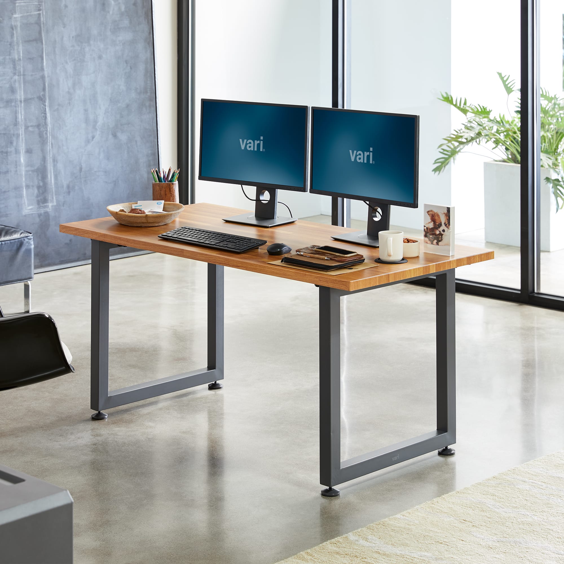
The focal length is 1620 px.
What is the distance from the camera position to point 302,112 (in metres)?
6.36

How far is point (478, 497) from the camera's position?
5109mm

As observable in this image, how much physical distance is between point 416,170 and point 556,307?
4.21 m

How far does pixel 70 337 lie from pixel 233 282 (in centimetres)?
261

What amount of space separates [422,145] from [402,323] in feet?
6.28

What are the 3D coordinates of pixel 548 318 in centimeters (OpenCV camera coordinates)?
(154, 21, 934)

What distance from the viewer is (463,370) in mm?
7666

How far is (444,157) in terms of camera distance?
1048cm

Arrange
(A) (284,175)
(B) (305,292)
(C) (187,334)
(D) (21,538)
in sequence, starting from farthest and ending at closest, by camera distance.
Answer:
(B) (305,292)
(C) (187,334)
(A) (284,175)
(D) (21,538)

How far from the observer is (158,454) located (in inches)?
233

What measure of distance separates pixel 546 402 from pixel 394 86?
14.4 ft

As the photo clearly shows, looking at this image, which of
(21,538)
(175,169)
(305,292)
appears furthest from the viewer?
(175,169)

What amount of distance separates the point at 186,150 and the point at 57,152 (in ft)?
5.98

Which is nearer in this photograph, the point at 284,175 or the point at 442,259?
the point at 442,259

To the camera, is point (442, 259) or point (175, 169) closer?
point (442, 259)

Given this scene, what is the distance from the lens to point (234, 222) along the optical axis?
670 cm

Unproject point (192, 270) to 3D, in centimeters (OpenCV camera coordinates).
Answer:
(-65, -9, 1181)

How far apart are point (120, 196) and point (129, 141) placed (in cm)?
42

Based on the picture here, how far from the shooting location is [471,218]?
10.3 m

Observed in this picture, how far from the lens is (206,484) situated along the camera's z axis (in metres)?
5.42

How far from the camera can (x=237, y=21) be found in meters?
12.6

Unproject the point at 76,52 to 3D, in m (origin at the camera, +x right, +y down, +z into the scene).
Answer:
(-1.46, -1.63, 11.46)

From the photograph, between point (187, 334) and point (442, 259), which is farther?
point (187, 334)
